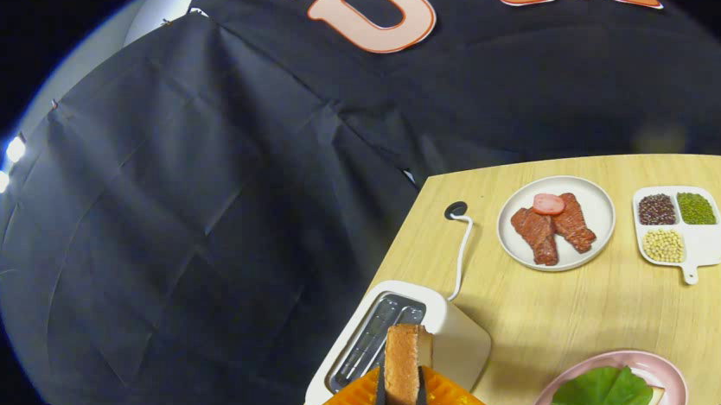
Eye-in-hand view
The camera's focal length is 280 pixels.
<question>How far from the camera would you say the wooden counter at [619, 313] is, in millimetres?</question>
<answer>about 213 millimetres</answer>
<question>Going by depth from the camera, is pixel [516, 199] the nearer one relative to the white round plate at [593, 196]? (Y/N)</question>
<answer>N</answer>
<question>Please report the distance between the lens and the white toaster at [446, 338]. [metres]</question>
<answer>about 0.233 metres</answer>
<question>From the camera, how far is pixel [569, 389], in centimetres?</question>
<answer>about 17.7 centimetres</answer>
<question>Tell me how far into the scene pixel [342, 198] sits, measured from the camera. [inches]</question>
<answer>about 39.2 inches</answer>
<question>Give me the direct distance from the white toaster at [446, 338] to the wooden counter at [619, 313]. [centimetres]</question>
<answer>about 23.7 centimetres</answer>
